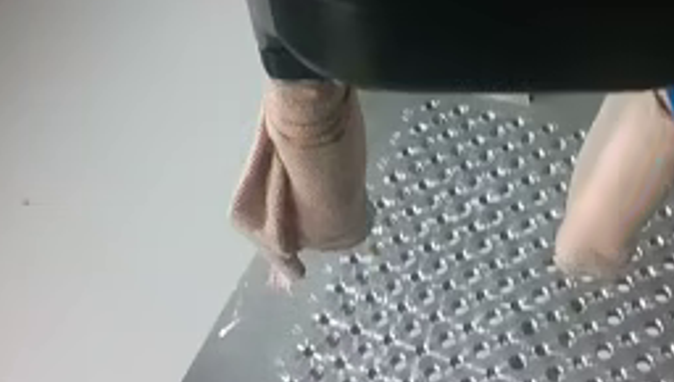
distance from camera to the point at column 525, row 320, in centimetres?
About 42.0 cm.
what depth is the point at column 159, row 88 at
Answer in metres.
Estimated at 0.819 m.
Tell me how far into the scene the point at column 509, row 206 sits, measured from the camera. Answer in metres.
It's 0.461 m away.
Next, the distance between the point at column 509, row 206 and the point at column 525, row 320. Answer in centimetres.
~7.2 cm
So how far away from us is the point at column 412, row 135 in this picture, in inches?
Somewhere near 20.1 in.
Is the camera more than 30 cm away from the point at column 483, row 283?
yes
